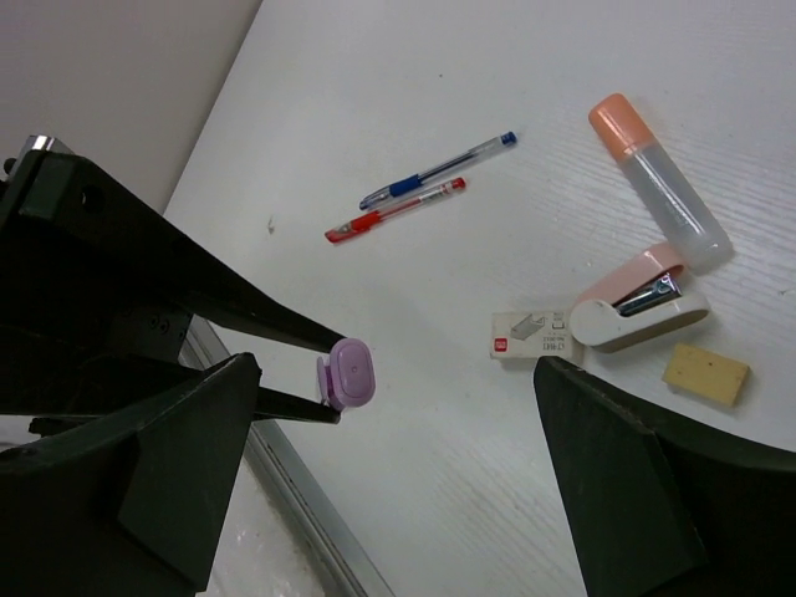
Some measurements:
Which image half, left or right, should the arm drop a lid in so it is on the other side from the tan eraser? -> left
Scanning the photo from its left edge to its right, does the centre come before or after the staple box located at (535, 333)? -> before
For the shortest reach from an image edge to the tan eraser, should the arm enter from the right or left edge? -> right
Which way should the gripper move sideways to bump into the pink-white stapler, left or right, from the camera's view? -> right
